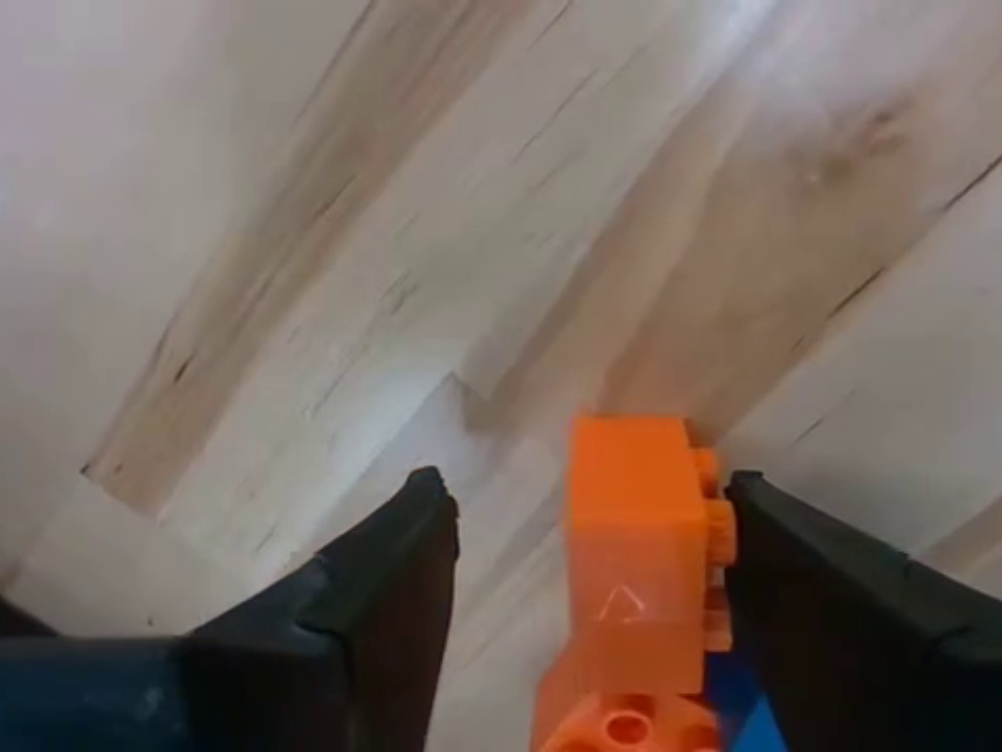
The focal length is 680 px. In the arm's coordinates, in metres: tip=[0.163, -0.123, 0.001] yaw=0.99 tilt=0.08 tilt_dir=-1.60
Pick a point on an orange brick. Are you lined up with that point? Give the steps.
Orange brick: pixel (639, 548)
Spot straight below the gripper: (592, 500)
Offset right in the picture ≈ 0.007 m
Offset up in the picture ≈ 0.004 m
Picture right, in the arm's axes = (cos(yaw), sin(yaw)) = (cos(0.99), sin(0.99)) = (0.549, 0.836)
Picture up, in the arm's axes = (-sin(yaw), cos(yaw)) = (-0.836, 0.549)
Move = offset right · picture right + offset up · picture up = 0.007 · (0.549, 0.836) + 0.004 · (-0.836, 0.549) = (0.000, 0.008) m
Goal = tip + move = (0.163, -0.123) + (0.000, 0.008) = (0.163, -0.115) m
Distance to move = √(0.000² + 0.008²) = 0.008 m
Lined up (within 0.02 m)? 0.008 < 0.02, so yes
